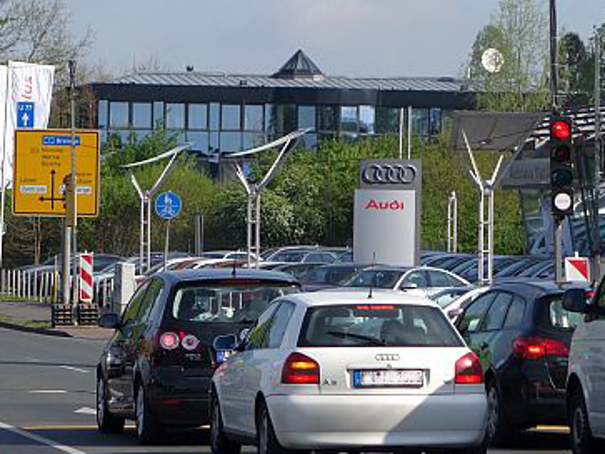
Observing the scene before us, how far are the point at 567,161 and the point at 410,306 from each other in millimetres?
14308

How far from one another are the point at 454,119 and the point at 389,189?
24.5 feet

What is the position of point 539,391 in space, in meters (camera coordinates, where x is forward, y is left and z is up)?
(19.59, -2.20, -1.53)

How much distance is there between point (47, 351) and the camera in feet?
133

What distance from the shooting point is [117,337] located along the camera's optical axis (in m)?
20.7

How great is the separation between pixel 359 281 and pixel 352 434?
2976 cm

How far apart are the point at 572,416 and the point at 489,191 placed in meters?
33.9

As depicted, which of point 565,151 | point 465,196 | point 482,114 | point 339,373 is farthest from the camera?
point 465,196

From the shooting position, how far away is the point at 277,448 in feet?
53.1

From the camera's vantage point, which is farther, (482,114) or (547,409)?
(482,114)

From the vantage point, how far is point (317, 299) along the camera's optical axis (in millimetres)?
16470

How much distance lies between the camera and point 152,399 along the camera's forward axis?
19.2 meters

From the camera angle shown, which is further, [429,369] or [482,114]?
[482,114]

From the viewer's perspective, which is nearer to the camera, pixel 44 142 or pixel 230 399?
pixel 230 399

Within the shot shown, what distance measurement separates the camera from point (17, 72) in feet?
218

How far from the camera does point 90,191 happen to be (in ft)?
205

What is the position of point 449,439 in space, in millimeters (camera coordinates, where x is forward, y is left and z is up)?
(16268, -1134, -1647)

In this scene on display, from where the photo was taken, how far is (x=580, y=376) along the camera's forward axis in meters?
18.1

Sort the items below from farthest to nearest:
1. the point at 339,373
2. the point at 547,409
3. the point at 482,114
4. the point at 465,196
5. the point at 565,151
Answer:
the point at 465,196 → the point at 482,114 → the point at 565,151 → the point at 547,409 → the point at 339,373

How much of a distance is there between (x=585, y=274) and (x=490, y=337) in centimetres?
1220

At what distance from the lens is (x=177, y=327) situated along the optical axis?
1909 centimetres

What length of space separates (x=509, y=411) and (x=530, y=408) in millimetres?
234

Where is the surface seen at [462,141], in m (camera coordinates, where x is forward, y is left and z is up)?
(57.28, -4.38, 2.35)
